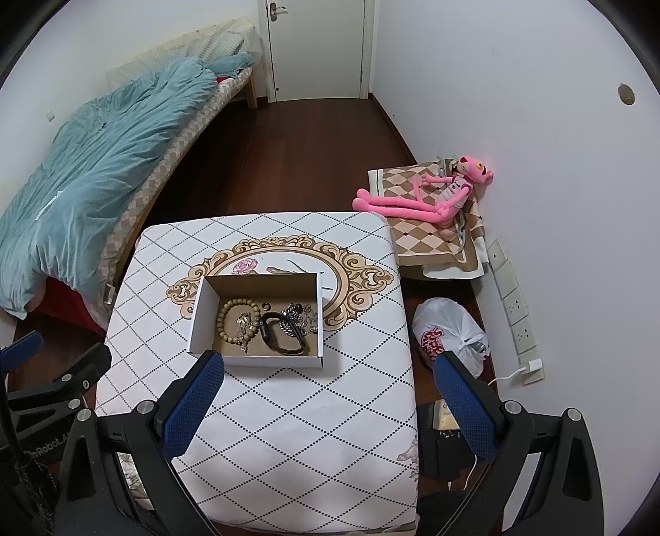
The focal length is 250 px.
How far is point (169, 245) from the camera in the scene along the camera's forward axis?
1.580 ft

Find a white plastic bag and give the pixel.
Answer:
(450, 334)

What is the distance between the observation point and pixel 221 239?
486 millimetres

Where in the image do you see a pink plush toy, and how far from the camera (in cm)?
[447,211], 67.3 cm

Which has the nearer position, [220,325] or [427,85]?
[220,325]

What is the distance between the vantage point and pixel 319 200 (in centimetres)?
120.4

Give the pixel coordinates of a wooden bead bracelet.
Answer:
(239, 320)

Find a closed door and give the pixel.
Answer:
[316,45]

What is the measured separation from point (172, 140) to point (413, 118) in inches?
48.63

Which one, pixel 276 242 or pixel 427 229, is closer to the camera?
pixel 276 242

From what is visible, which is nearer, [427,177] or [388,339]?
[388,339]

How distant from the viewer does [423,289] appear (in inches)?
35.02

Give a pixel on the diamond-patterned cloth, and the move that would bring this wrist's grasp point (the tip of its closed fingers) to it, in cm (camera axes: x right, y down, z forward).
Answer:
(330, 392), offset (0.3, 12.4, 21.2)

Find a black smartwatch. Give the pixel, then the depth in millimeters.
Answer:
(285, 336), 382 millimeters

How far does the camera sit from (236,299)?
407 mm

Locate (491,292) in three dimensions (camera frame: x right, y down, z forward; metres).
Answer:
(0.541, 0.040, 0.720)

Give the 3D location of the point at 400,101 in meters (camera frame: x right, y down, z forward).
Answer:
(0.470, -1.162, 1.308)

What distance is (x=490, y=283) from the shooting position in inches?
28.59

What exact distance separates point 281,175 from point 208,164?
0.553m

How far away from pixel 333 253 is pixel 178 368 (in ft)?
1.121

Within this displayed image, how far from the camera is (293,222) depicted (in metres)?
0.505

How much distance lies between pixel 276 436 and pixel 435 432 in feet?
1.904

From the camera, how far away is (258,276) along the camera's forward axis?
36.2cm
